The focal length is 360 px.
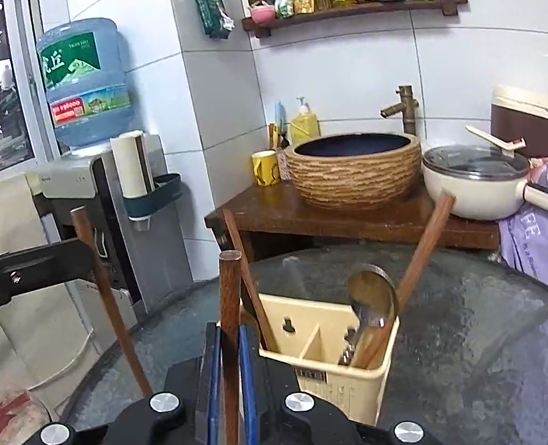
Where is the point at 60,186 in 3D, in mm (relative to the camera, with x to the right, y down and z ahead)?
(-640, -119, 939)

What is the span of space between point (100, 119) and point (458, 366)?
102.6cm

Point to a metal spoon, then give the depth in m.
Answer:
(372,300), 0.264 m

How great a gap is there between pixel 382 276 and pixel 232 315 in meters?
0.166

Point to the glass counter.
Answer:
(517, 359)

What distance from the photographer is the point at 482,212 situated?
0.704 m

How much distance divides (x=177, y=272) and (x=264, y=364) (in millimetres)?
1159

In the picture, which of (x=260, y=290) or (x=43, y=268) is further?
(x=260, y=290)

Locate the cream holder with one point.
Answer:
(331, 357)

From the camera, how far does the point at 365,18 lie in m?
1.024

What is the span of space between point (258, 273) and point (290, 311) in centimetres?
37.1

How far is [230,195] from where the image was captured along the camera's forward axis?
3.795ft

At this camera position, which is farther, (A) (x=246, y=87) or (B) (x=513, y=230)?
(A) (x=246, y=87)

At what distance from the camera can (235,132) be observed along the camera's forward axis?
117.1 cm

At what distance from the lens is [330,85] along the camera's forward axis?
1.178 metres

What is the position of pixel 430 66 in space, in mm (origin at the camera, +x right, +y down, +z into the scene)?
(519, -501, 1000)

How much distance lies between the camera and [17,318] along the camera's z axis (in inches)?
36.88

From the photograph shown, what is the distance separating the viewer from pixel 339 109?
1.199 meters

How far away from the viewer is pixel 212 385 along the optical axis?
0.084 metres

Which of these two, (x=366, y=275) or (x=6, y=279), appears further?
(x=366, y=275)
